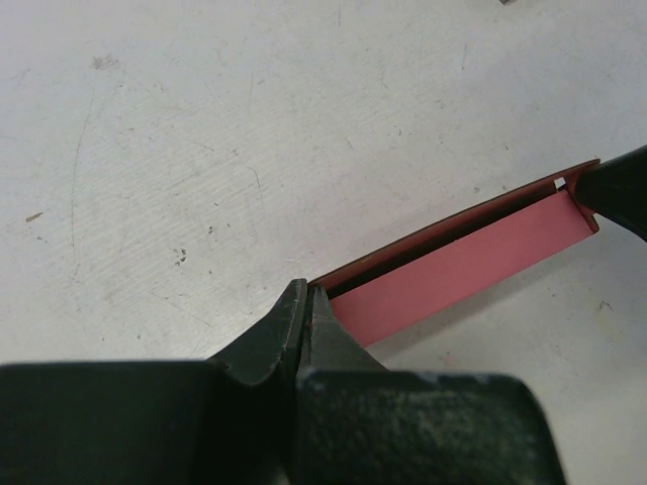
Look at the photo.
I'm trying to figure out how much farther back the spot at pixel <73, 243> is than the spot at pixel <372, 305>. Any idea?
(A) 10.6 centimeters
(B) 6.2 centimeters
Answer: A
What's the distance to the spot at pixel <191, 312> from the camera position?
(A) 24.8 centimeters
(B) 39.8 centimeters
Answer: A
distance from the spot at pixel <135, 186> to the spot at pixel <573, 22>?
(A) 33.8 centimeters
(B) 61.2 centimeters
(C) 18.7 centimeters
(D) 110.6 centimeters
Answer: A
What is the Euclidean distance between the spot at pixel <73, 243> and the spot at pixel <191, 312>?
(A) 20.2 centimeters
(B) 9.7 centimeters
Answer: B
What is the depth value of the spot at pixel <573, 22>?
(A) 18.7 centimeters
(B) 70.0 centimeters
(C) 45.1 centimeters
(D) 29.0 centimeters
Answer: D
What's the camera's distance to the spot at pixel <134, 158>?
(A) 19.0 centimeters
(B) 27.9 centimeters
(C) 40.9 centimeters
Answer: B
how far the spot at pixel <372, 305> from the spot at pixel <134, 158>
(A) 10.1 centimeters
(B) 4.8 centimeters
(C) 21.2 centimeters
(D) 44.5 centimeters
Answer: C
